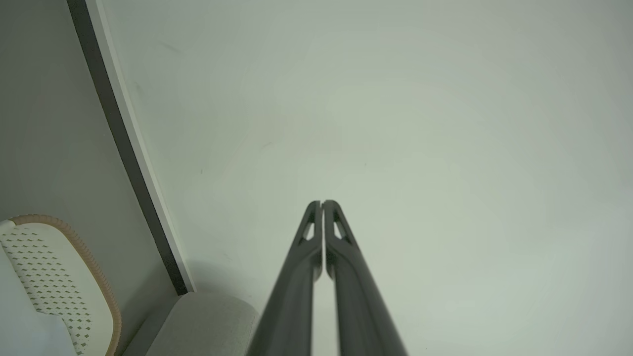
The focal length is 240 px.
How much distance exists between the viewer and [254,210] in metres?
0.67

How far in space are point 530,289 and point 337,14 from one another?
1.01 meters

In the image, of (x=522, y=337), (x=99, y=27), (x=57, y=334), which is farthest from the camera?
(x=522, y=337)

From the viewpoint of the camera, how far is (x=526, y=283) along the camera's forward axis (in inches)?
30.22

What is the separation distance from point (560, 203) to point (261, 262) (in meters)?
0.86

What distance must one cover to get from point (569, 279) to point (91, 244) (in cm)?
135.1

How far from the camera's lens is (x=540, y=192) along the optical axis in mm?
610

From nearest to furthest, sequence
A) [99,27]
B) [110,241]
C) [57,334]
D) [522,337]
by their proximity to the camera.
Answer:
1. [57,334]
2. [99,27]
3. [110,241]
4. [522,337]

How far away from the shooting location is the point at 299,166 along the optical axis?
59.9 cm

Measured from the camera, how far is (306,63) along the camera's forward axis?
19.19 inches

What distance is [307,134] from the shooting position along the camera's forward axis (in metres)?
0.56

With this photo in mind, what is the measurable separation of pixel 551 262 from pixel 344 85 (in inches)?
32.84

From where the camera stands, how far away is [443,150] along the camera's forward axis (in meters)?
0.57

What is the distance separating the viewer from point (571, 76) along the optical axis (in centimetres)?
47.8

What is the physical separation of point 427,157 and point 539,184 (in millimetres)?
315

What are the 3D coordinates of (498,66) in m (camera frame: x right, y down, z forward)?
(0.374, -0.253, 0.481)

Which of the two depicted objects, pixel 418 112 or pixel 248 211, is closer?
pixel 418 112

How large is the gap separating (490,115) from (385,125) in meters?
0.23

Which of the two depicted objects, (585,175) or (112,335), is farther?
(585,175)

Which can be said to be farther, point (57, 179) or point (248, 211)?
point (248, 211)

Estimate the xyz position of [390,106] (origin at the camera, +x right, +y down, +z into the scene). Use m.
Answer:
(0.163, -0.182, 0.527)

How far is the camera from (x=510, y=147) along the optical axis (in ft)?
1.84

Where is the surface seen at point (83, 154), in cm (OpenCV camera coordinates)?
(-49.4, -7.5, 48.8)
